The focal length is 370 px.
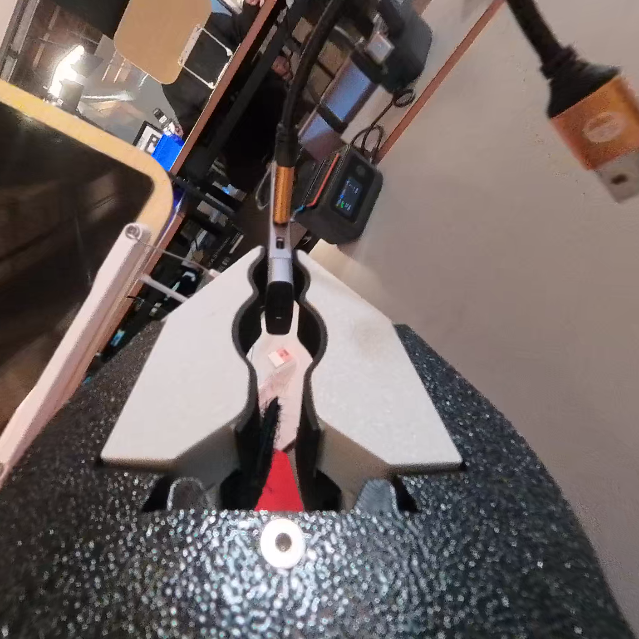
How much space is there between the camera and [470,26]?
13.62 inches

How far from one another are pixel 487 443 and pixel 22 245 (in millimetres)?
336

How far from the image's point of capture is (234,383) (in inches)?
3.07

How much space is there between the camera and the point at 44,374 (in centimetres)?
24.4

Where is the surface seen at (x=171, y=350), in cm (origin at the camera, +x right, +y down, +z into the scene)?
(-3.6, 0.7, 8.4)

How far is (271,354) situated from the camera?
0.33 m

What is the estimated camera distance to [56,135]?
0.28 metres

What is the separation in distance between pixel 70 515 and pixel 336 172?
0.31 metres

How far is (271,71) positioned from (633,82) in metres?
1.52

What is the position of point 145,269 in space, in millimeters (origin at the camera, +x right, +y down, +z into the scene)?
(-820, -236, 1613)

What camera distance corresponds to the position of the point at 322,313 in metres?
0.10

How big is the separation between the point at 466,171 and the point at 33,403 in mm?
343

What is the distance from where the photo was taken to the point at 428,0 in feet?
7.85

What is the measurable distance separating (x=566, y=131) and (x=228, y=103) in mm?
1622

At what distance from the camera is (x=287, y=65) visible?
4.634ft

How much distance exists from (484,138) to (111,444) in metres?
0.29

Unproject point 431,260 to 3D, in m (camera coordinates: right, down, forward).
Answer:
(0.072, -0.040, 0.249)

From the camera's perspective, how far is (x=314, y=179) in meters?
0.33
